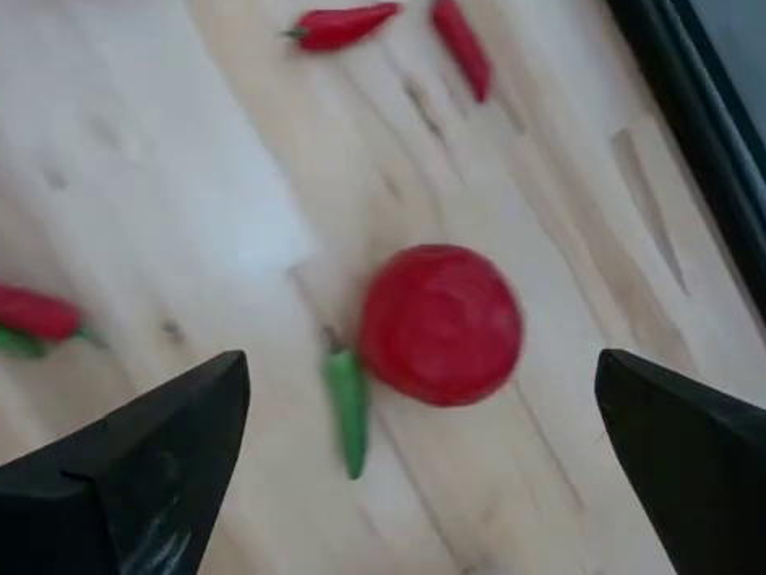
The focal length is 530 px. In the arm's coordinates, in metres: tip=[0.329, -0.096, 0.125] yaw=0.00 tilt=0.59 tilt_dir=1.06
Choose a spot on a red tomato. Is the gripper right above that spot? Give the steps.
Red tomato: at (442, 322)
Going straight down, the gripper lands at: (306, 370)
Error right in the image ≈ 0.040 m
Error up in the image ≈ 0.018 m
Image right, in the arm's axes = (cos(yaw), sin(yaw)) = (cos(0.00), sin(0.00)) = (1.000, 0.000)
Image up, in the arm's axes = (-sin(yaw), cos(yaw)) = (0.000, 1.000)
Move = error right × image right + error up × image up = 0.040 × (1.000, 0.000) + 0.018 × (0.000, 1.000) = (0.040, 0.018) m
Goal = tip + move = (0.329, -0.096) + (0.040, 0.018) = (0.369, -0.078) m
Distance to move = √(0.040² + 0.018²) = 0.044 m
Lined up (within 0.02 m)? 0.044 ≥ 0.02, so no
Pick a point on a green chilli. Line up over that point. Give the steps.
Green chilli: at (348, 411)
Going straight down, the gripper lands at: (306, 370)
Error right in the image ≈ 0.018 m
Error up in the image ≈ -0.018 m
Image right, in the arm's axes = (cos(yaw), sin(yaw)) = (cos(0.00), sin(0.00)) = (1.000, 0.000)
Image up, in the arm's axes = (-sin(yaw), cos(yaw)) = (0.000, 1.000)
Move = error right × image right + error up × image up = 0.018 × (1.000, 0.000) + (-0.018) × (0.000, 1.000) = (0.018, -0.018) m
Goal = tip + move = (0.329, -0.096) + (0.018, -0.018) = (0.347, -0.114) m
Distance to move = √(0.018² + (-0.018)²) = 0.025 m
Lined up before the move (within 0.02 m)? 0.025 ≥ 0.02, so no
